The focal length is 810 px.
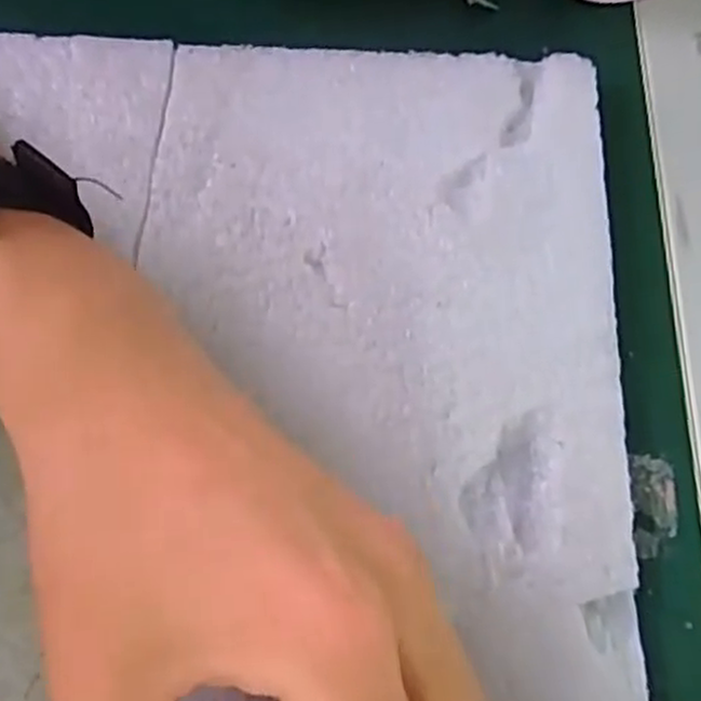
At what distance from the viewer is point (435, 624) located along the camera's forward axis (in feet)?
0.563

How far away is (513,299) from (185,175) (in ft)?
0.359

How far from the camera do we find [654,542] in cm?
24.7

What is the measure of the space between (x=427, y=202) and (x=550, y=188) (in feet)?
0.130

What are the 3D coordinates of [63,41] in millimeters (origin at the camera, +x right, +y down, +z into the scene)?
(-97, -104, 263)

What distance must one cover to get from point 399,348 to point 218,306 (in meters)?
0.056

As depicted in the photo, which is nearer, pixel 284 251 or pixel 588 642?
pixel 588 642

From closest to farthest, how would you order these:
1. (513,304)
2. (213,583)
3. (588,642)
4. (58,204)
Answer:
(213,583)
(58,204)
(588,642)
(513,304)

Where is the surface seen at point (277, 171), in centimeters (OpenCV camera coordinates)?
(-2.4, -5.8, 25.6)

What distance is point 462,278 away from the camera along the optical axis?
251 millimetres

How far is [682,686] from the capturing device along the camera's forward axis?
234 millimetres

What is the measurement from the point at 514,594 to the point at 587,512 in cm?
3.1

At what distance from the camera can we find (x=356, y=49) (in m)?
0.271

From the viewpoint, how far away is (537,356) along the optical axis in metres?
0.246

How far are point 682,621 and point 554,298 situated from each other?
98mm

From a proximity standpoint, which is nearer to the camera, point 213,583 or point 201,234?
point 213,583

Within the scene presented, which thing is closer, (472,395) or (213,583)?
(213,583)

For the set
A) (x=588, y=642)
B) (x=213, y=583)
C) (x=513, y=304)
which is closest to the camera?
(x=213, y=583)

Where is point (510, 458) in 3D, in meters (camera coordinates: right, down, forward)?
(0.046, 0.031, 0.241)

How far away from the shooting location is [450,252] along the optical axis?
9.92 inches

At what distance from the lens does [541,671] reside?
0.726 feet

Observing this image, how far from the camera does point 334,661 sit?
0.145 metres

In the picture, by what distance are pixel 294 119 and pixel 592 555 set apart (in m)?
0.160
